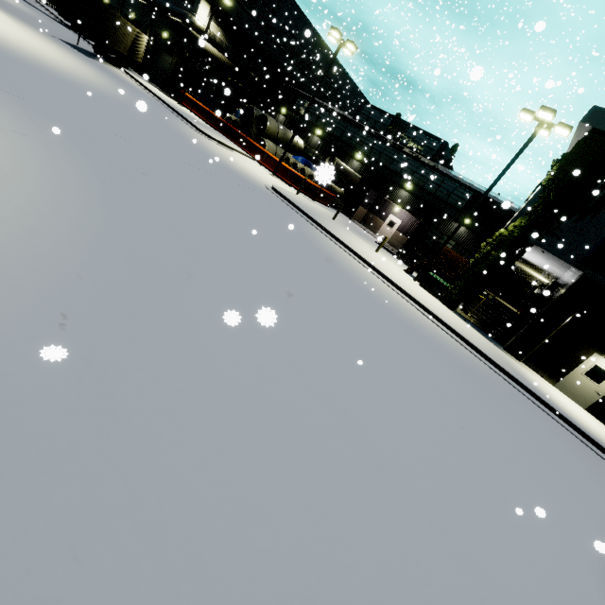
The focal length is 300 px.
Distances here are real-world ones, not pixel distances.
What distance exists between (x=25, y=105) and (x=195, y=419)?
32.7ft

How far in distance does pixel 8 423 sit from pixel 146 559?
1437 mm

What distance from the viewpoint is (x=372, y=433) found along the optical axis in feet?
15.1

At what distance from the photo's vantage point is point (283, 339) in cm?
538

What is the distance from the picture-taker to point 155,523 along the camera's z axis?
229 centimetres

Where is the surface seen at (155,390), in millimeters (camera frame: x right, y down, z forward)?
(-1549, 931, 3188)

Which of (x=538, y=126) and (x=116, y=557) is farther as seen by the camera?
(x=538, y=126)

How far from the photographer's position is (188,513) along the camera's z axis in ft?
8.04

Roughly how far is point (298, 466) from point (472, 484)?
3.42 m

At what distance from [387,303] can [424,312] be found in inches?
124

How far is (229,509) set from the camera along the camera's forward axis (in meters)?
2.64

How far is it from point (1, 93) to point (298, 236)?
927cm

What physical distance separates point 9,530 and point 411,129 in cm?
3611

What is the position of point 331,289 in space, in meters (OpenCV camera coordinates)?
(0.88, -0.39, 9.22)

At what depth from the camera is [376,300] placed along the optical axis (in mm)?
11148

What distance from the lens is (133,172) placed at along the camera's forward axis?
8.16 metres

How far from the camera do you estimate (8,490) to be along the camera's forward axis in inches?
79.0

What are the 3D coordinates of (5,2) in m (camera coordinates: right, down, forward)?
(-22.25, -22.46, 22.64)

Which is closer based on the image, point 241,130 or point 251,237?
point 251,237

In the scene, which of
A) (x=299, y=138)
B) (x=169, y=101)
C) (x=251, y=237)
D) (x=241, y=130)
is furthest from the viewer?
(x=299, y=138)

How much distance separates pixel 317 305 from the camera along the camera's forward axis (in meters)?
7.57

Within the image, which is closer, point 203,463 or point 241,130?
point 203,463

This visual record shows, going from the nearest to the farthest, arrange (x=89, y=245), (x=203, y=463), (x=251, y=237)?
(x=203, y=463) < (x=89, y=245) < (x=251, y=237)
